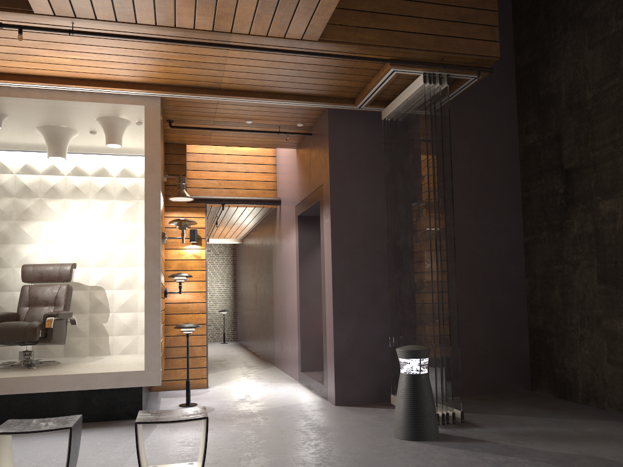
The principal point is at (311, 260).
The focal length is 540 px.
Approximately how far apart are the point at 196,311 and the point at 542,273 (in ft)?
13.3

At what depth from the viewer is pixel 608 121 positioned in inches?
193

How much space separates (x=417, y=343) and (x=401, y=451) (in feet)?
3.93

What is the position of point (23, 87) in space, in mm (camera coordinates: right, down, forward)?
(-2552, -1530, 4774)

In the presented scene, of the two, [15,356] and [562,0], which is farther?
[15,356]

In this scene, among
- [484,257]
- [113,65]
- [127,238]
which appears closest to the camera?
[113,65]

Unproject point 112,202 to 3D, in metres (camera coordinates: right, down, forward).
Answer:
(-2.41, -0.70, 6.51)

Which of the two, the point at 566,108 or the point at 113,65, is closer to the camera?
the point at 113,65

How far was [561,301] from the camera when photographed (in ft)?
18.0

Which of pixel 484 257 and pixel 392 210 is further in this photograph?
pixel 484 257

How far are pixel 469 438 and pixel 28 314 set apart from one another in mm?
4593

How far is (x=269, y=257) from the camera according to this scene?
9191mm

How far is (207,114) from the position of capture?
5726 millimetres

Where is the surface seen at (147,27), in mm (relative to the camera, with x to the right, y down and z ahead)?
(-1186, -1685, 3899)

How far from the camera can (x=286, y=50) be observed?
13.7 ft

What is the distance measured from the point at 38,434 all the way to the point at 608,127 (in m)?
5.65

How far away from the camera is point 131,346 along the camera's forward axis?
643 cm

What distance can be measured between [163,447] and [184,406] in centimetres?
152

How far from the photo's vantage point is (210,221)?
32.1ft

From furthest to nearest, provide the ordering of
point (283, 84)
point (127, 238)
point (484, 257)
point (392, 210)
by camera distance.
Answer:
point (127, 238) → point (484, 257) → point (392, 210) → point (283, 84)

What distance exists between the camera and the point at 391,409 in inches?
204

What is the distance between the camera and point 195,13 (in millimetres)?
3771

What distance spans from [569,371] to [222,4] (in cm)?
460
